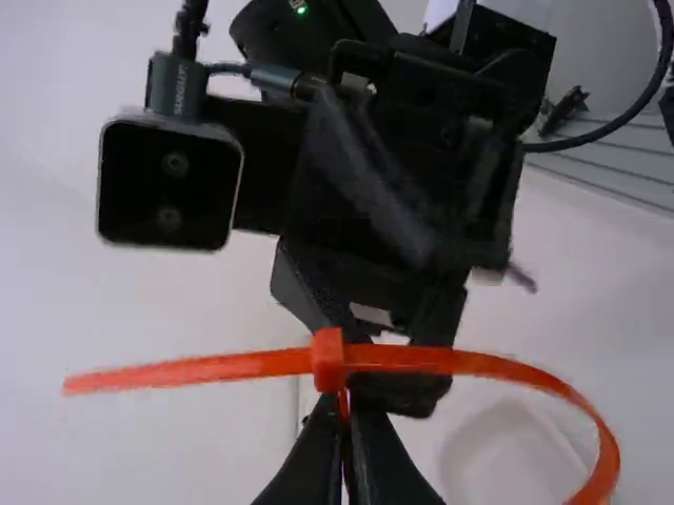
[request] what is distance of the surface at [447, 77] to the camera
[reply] ~13.8 cm.
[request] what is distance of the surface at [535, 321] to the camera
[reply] ~54.6 cm.
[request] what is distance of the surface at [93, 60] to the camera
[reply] ~72.9 cm.
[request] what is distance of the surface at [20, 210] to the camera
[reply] ~71.1 cm.
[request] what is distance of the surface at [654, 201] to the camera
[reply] ~50.8 cm.
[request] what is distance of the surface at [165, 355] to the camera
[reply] ~71.3 cm.
